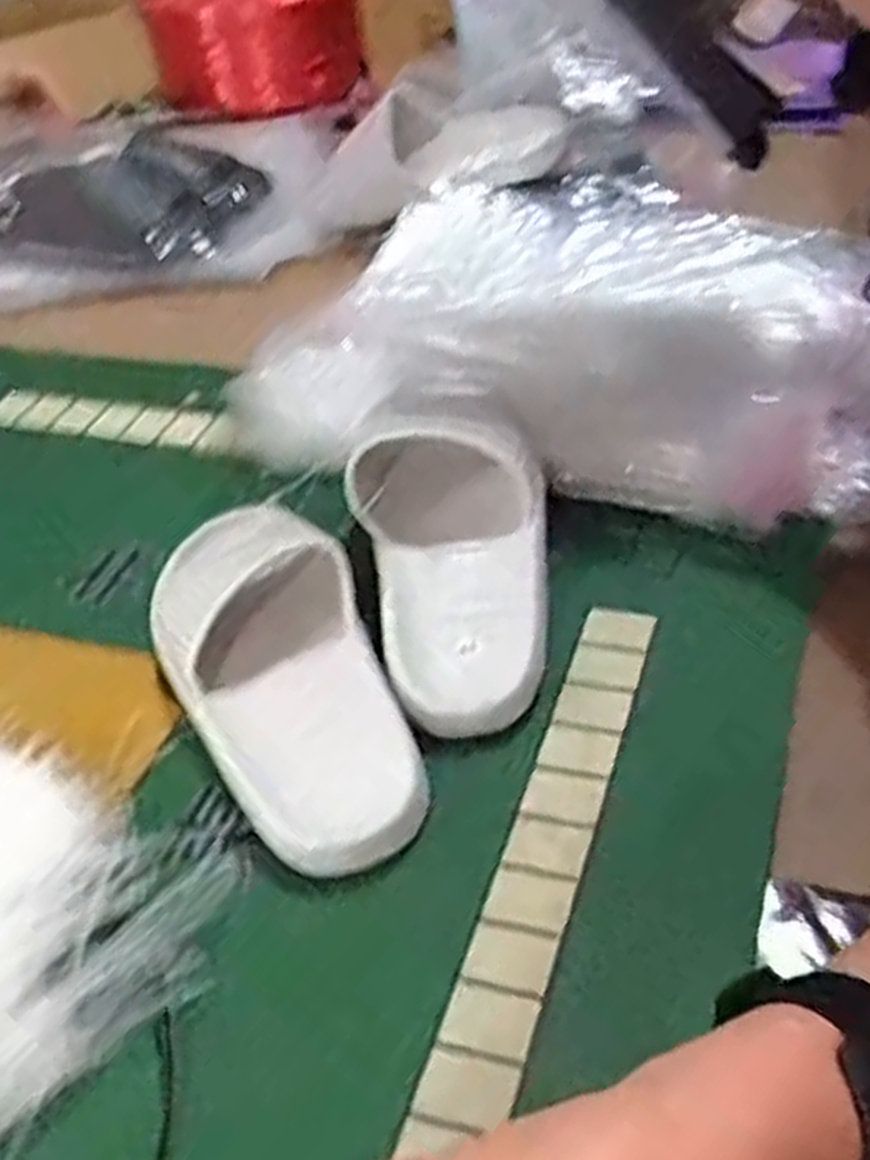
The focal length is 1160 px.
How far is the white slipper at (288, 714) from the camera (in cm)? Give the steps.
Edges: (218, 514), (352, 876)
Physical size parallel to the image plane ≈ 21.0 cm
Size in pixels = √((352 − 218)² + (876 − 514)²) = 386 px
Depth = focal length × physical size ÷ size in pixels = 1160 × 21.0 ÷ 386 = 63.1 cm
